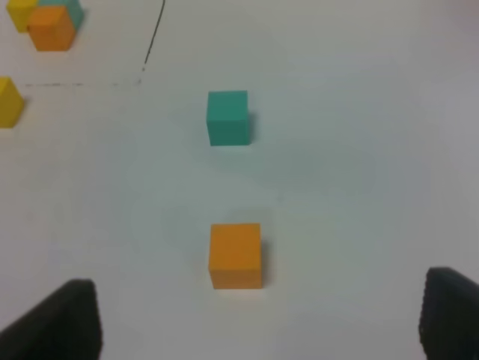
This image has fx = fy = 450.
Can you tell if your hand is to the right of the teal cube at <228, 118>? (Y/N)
Y
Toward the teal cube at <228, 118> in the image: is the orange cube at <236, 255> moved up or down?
up
